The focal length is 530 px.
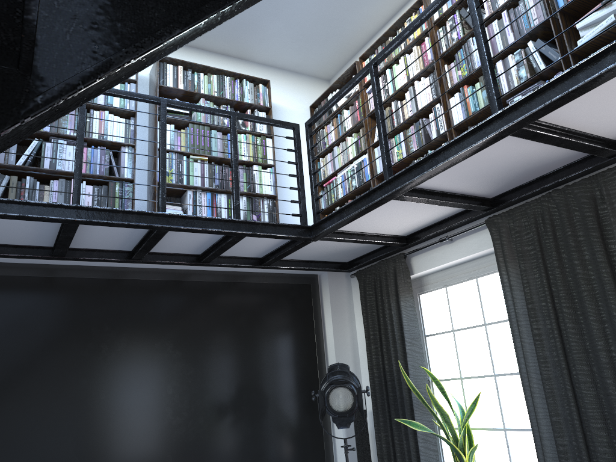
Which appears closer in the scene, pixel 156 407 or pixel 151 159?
pixel 156 407

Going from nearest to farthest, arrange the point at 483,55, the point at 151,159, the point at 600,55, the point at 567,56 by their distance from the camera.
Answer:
the point at 600,55
the point at 483,55
the point at 567,56
the point at 151,159

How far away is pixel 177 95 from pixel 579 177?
3137 mm

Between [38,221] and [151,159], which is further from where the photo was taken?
[151,159]

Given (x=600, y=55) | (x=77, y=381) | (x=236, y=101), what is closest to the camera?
(x=600, y=55)

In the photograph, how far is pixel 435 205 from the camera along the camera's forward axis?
3583 mm

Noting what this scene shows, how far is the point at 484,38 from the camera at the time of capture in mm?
2585

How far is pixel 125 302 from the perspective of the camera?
4.07m

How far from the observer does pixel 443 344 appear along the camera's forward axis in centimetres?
410

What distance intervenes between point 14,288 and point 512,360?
11.3 feet

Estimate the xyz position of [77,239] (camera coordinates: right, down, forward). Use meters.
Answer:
(-1.58, 0.21, 3.66)

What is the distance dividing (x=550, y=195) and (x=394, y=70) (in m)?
1.72

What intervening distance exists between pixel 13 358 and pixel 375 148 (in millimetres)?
3073

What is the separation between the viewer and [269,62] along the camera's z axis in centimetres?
533

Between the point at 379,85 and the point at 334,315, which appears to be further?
the point at 334,315

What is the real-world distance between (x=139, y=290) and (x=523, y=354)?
2.78m

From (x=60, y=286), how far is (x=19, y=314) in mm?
320

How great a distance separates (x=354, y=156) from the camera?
15.4 feet

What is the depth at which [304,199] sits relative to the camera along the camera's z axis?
154 inches

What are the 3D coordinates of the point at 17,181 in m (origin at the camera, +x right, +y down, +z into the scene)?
(-1.98, -0.19, 3.62)

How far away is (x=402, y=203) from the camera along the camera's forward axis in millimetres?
3492

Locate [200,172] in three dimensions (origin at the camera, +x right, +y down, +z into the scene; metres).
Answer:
(-0.87, -0.30, 4.30)

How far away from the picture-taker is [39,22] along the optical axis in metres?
0.48
